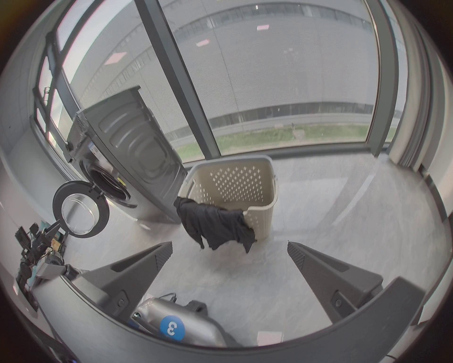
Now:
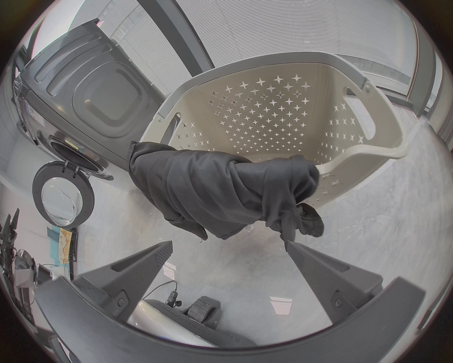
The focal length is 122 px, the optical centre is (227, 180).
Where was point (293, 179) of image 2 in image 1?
[235, 216]
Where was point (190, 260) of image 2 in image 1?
[188, 270]
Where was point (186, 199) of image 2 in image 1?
[203, 221]
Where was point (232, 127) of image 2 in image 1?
[222, 187]
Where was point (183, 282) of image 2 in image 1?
[181, 287]
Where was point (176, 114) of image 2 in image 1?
[193, 180]
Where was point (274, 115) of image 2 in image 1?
[244, 183]
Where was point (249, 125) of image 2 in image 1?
[231, 187]
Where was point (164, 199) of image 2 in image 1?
[192, 221]
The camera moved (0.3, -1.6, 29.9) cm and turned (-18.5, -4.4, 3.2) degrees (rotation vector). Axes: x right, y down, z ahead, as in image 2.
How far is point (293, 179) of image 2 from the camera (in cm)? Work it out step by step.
In image 1: (235, 216)
Lens distortion: too large to triangulate
Estimated depth ≈ 10.3 cm
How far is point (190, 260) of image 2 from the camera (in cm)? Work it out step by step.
In image 1: (188, 270)
Lens distortion: too large to triangulate
Estimated depth ≈ 42.8 cm
